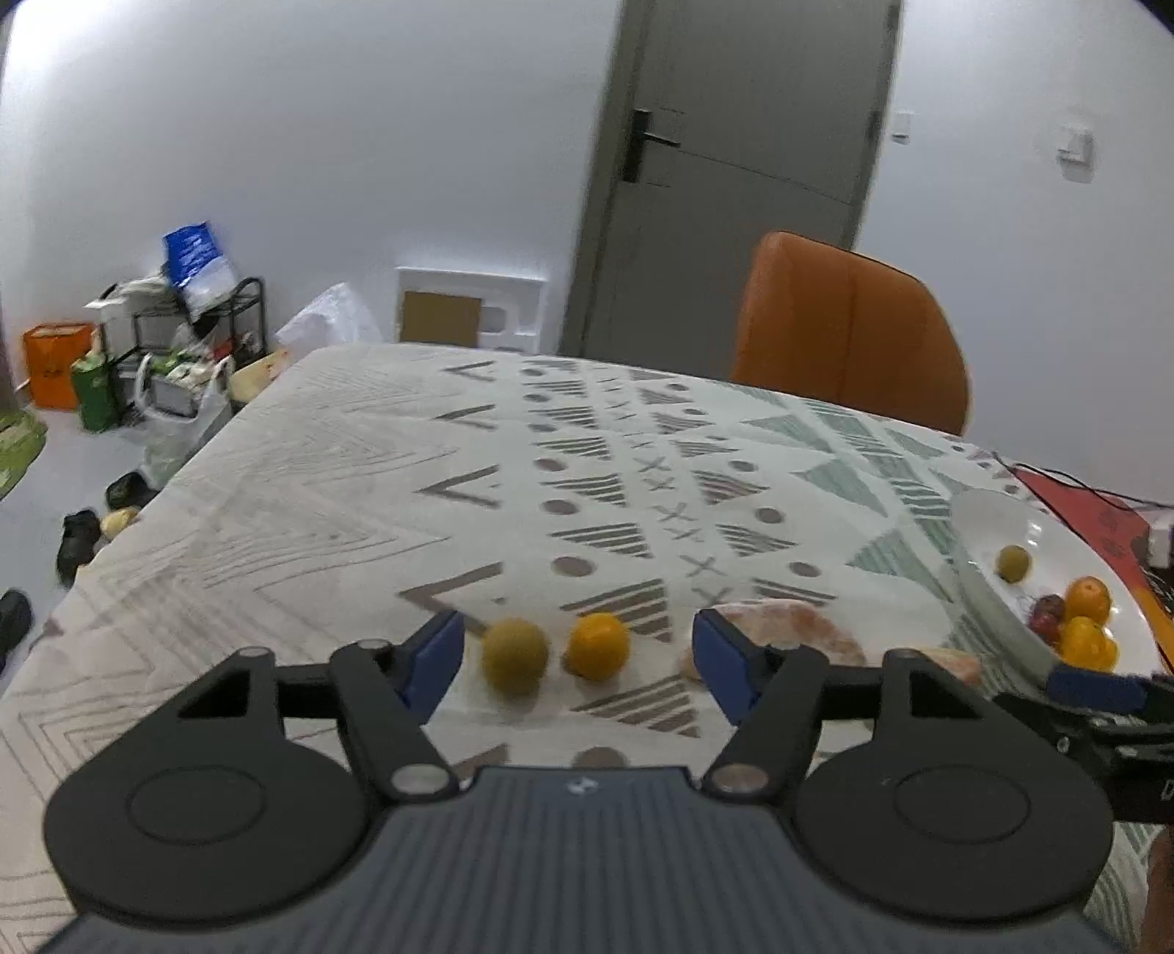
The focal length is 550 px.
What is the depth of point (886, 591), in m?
0.27
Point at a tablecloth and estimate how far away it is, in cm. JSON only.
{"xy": [309, 507], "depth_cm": 24.5}
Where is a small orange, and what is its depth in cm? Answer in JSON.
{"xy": [599, 646], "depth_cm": 19.4}
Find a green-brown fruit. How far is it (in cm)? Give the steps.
Location: (516, 654)
Edge pixels: (481, 659), (548, 659)
Span in the image = 548 - 481 = 67 px
Actual span ≈ 2.3 cm
Distance from the camera = focal length × actual span / span in the image = 550 × 2.3 / 67 = 18.9 cm
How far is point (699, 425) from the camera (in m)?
0.40
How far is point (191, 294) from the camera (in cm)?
123.4
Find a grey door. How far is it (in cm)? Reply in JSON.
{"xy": [742, 147], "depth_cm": 134.6}
